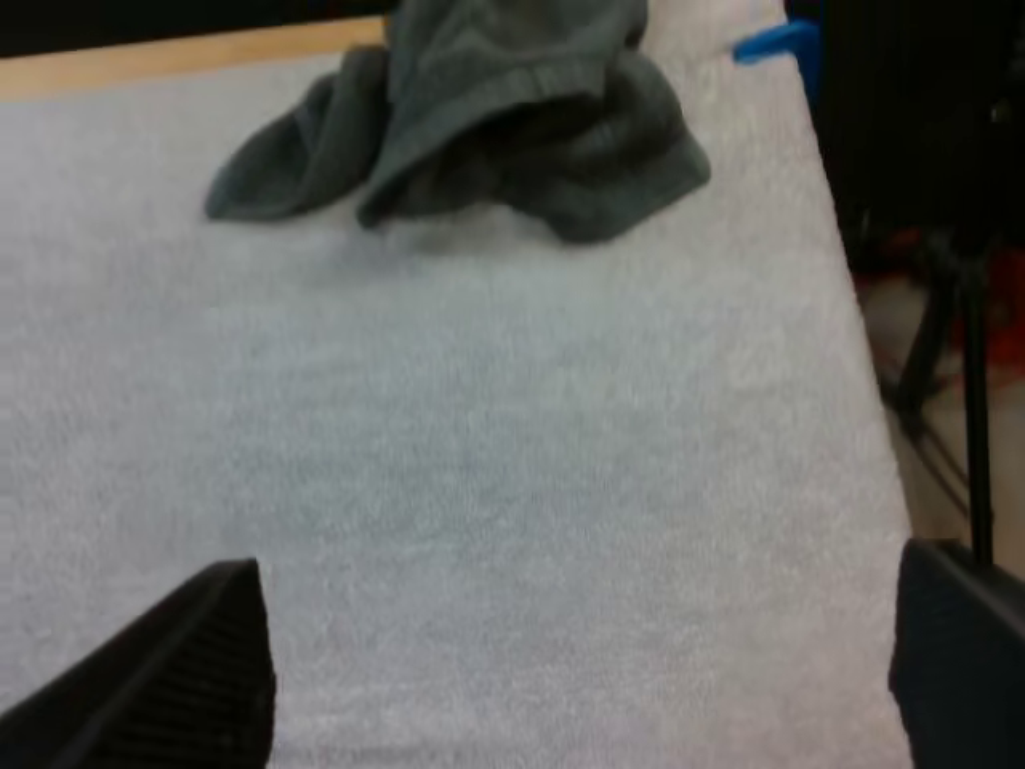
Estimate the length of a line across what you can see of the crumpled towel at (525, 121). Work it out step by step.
Real size ≈ 25.4 cm
Endpoints: (273, 121), (684, 121)
Size in the image = 684 − 273 = 411 px
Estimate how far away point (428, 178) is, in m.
0.55
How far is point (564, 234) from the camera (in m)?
0.57
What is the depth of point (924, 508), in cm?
120.3
